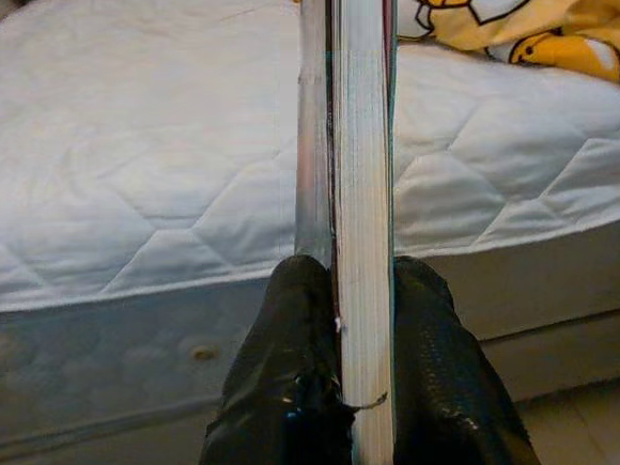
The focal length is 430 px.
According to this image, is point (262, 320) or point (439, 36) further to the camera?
point (439, 36)

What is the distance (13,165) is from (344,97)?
21.94 inches

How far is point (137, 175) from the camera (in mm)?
470

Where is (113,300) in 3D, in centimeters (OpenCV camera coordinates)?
(-20.6, 7.2, 45.4)

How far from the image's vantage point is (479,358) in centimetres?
6.2

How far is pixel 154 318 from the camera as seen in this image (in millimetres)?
476

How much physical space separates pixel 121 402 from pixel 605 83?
0.700 meters

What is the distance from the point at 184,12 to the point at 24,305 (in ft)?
2.325

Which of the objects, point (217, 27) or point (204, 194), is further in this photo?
point (217, 27)

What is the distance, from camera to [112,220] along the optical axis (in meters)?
0.446

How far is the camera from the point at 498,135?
470 millimetres

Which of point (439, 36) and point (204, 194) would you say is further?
point (439, 36)

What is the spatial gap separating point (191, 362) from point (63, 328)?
5.84 inches

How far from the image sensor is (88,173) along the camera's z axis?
0.480m

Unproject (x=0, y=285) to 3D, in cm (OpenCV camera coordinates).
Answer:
(-31.4, 5.4, 43.9)

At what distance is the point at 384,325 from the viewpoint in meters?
0.068

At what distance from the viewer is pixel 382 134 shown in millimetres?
75

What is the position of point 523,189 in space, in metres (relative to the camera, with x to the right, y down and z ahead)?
(0.232, -0.047, 0.469)

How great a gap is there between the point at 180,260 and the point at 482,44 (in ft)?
1.491

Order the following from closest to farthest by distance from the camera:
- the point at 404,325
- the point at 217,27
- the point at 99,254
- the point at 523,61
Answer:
the point at 404,325 → the point at 99,254 → the point at 523,61 → the point at 217,27

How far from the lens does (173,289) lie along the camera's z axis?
45.9cm

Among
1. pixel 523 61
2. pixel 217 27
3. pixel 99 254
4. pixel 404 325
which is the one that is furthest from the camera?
pixel 217 27
